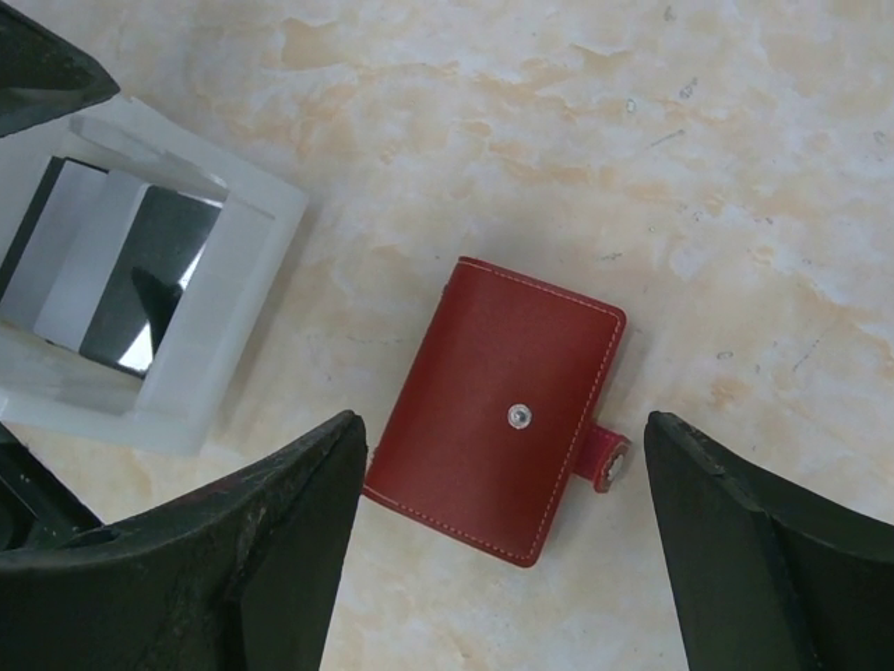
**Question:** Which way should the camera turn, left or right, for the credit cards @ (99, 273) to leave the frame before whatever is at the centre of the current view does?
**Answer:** right

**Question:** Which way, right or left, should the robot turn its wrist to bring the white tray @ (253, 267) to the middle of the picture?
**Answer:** left

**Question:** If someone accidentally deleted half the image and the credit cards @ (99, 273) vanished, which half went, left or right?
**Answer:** left

